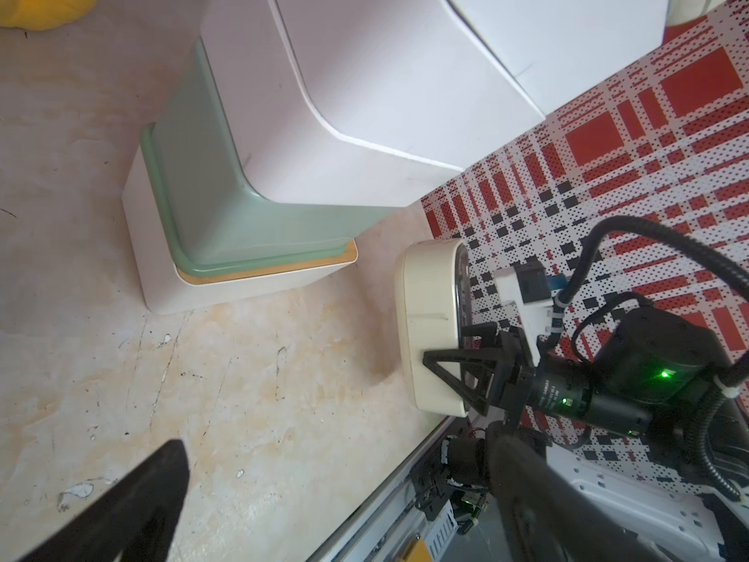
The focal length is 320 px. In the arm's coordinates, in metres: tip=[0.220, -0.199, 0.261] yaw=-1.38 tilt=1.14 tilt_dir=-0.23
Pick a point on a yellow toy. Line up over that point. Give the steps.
Yellow toy: pixel (46, 20)
Spot straight below the gripper: (134, 462)
Error right in the image: about -0.175 m
Error up in the image: about 0.328 m
Image right, in the arm's axes = (cos(yaw), sin(yaw)) = (cos(-1.38), sin(-1.38)) = (0.190, -0.982)
Image up, in the arm's axes = (-sin(yaw), cos(yaw)) = (0.982, 0.190)
Move = error right * image right + error up * image up = -0.175 * (0.190, -0.982) + 0.328 * (0.982, 0.190) = (0.289, 0.234) m
Goal = tip + move = (0.220, -0.199) + (0.289, 0.234) = (0.509, 0.035) m
Distance to move = sqrt(0.289^2 + 0.234^2) = 0.372 m
Lined up before the move (within 0.02 m)? 0.372 >= 0.02, so no
